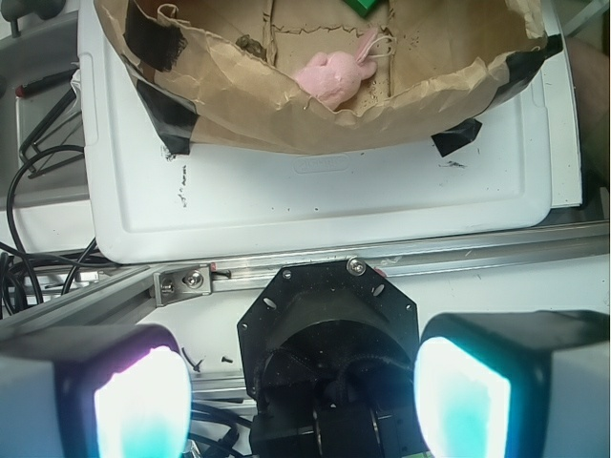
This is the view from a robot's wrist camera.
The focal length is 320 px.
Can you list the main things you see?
Paper bag, pink toy, green object, white lid, metal rails, black bracket, cables
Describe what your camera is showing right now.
An open brown paper container patched with black tape holds a pink toy and a green object, and it sits on a white plastic surface beside metal rails and a black mount, with two glowing gripper fingers at the bottom.
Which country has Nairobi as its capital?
Nairobi is the capital of Kenya.
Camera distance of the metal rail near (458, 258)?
276 millimetres.
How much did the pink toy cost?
Can't tell from the photo
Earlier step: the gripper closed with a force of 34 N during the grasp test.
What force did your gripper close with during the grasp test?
The gripper closed with a force of 34 N.
